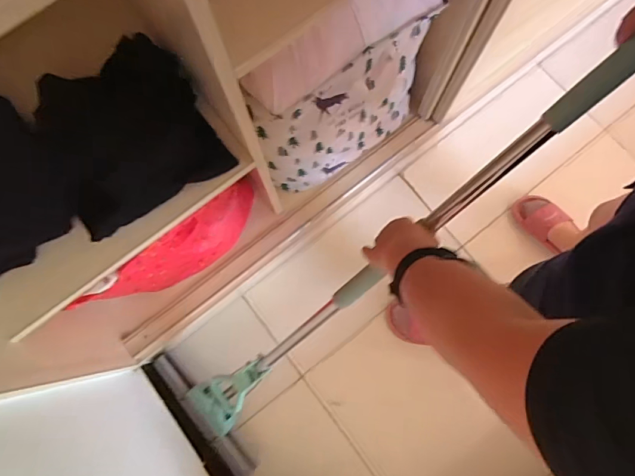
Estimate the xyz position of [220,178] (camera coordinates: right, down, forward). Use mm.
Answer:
(-166, -102, 700)

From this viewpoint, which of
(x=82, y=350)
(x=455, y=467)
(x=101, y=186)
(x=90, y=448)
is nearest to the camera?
(x=101, y=186)

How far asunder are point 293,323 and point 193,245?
1.562ft

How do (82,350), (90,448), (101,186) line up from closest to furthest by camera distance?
(101,186)
(90,448)
(82,350)

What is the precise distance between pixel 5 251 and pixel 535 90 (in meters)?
1.409

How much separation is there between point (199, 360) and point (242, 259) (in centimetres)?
30.3

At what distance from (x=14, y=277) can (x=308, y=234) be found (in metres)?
0.666

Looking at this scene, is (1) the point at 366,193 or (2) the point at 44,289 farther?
(1) the point at 366,193

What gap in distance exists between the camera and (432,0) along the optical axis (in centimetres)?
70.7

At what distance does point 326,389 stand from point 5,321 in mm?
799

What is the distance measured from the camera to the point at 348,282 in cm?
120.1

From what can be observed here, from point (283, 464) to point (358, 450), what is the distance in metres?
0.213

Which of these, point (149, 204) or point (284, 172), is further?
point (284, 172)

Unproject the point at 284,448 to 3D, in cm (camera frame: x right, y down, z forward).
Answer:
(-8.5, 54.9, 106.6)

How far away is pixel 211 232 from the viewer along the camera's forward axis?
87.7 centimetres

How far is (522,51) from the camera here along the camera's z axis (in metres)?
1.104

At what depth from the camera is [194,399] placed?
3.286ft

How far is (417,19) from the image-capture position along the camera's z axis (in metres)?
0.719

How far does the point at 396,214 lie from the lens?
3.922 feet

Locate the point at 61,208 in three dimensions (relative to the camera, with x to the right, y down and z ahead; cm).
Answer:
(-41.4, -4.8, 66.2)

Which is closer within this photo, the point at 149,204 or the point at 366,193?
the point at 149,204

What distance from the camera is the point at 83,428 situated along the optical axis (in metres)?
0.815

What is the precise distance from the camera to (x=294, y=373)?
1158mm
